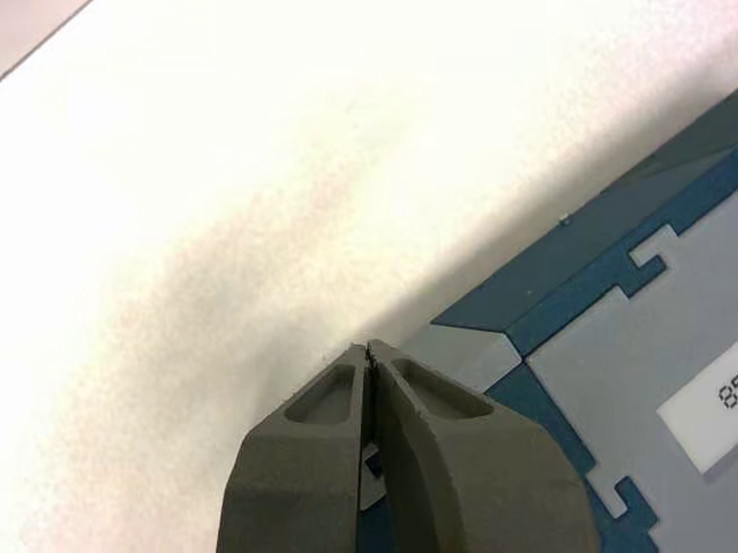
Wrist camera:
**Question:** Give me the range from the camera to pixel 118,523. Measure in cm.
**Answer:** Depth: 19.9 cm.

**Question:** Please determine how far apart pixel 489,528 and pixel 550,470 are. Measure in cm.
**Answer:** 1.2 cm or so.

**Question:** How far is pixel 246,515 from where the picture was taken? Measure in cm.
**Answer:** That's 6.8 cm.

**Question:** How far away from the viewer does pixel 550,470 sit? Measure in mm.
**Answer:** 74 mm, roughly.

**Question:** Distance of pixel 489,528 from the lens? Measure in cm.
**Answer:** That's 7.0 cm.

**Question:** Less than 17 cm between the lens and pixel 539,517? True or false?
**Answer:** true

